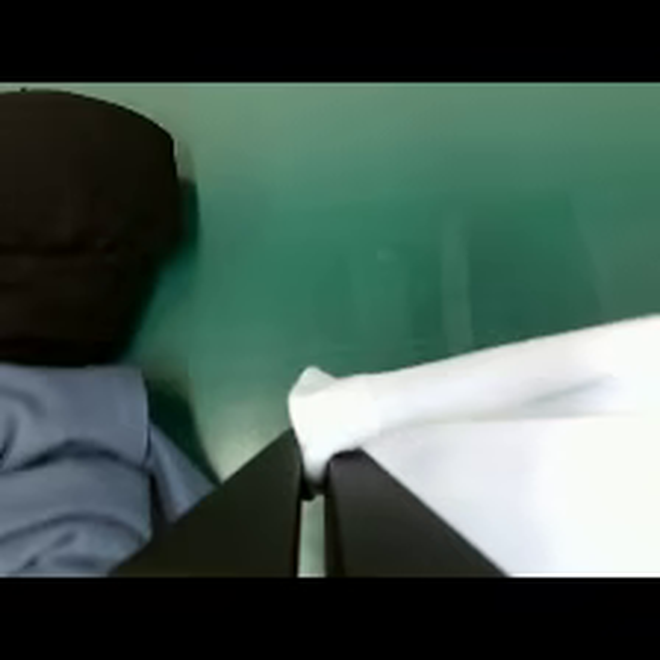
[request] Say the depth of point (198, 254). Use cm. Answer in JSON.
[reply] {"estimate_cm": 41.6}
[request] Say the depth of point (25, 484). Use cm. Answer in JSON.
[reply] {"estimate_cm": 31.2}
[request] Say the depth of point (187, 304). Use cm. Answer in JSON.
[reply] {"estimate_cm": 40.8}
[request] Say the depth of point (467, 340). Use cm. Answer in JSON.
[reply] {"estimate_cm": 38.4}
[request] Say the depth of point (496, 231). Use cm. Answer in JSON.
[reply] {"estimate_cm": 39.9}
[request] Say the depth of point (313, 201). Use cm. Answer in JSON.
[reply] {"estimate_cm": 42.0}
